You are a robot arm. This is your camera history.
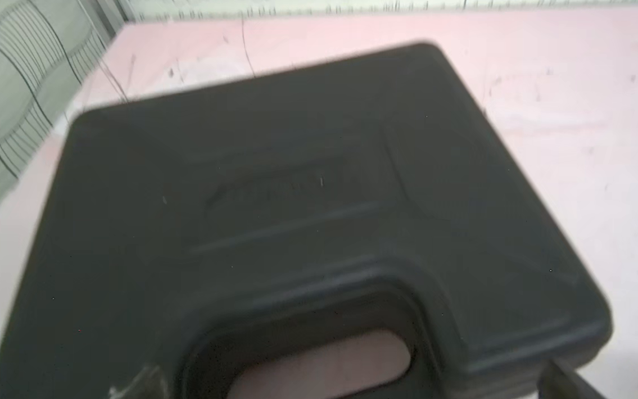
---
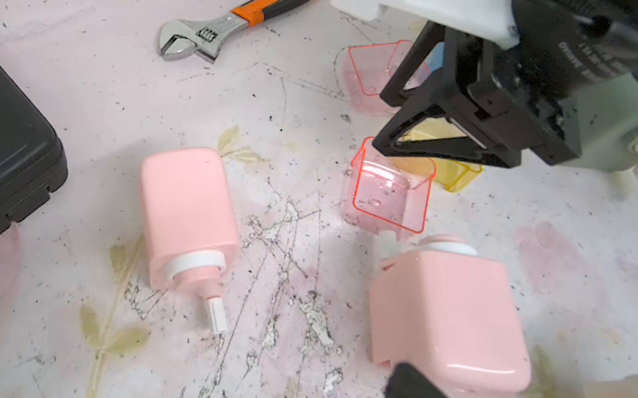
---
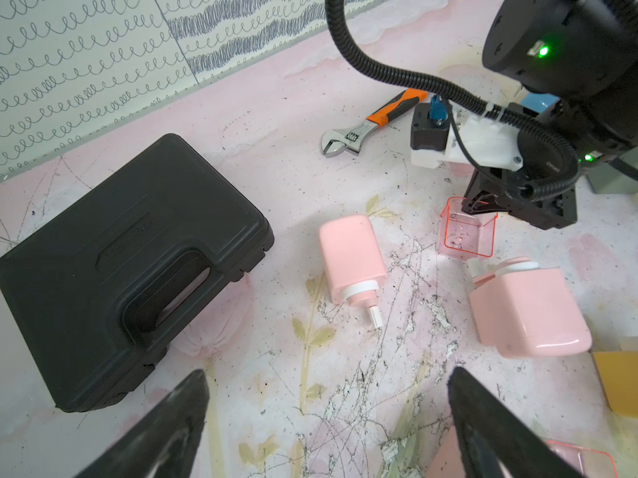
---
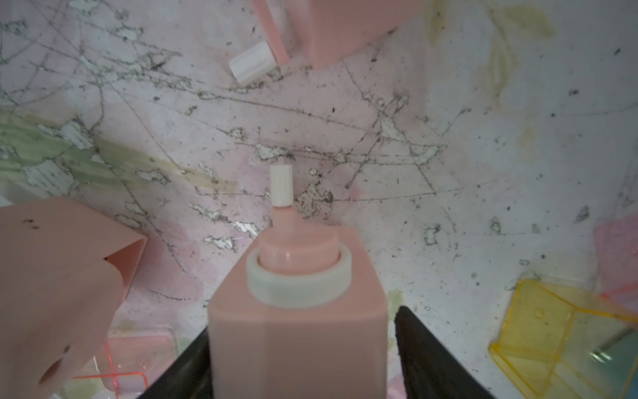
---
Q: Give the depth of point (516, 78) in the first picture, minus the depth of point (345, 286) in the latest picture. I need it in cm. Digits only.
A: 22.5
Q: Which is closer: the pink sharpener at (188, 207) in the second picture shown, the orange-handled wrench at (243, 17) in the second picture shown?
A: pink sharpener
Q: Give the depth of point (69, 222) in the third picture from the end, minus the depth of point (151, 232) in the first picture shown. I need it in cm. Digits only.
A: 12.5
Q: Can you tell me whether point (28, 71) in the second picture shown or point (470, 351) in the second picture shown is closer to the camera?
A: point (470, 351) in the second picture shown
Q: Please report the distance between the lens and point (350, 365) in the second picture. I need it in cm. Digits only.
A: 33.1
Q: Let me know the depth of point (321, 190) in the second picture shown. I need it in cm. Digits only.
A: 37.6
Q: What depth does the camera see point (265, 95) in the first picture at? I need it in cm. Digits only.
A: 21.9
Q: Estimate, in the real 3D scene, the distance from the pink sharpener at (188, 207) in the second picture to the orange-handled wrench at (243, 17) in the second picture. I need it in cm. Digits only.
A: 23.0
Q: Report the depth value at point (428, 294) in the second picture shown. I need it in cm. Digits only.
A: 28.1
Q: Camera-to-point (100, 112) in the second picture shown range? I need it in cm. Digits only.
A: 34.1
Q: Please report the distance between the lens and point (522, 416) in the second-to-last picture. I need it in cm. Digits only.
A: 25.0
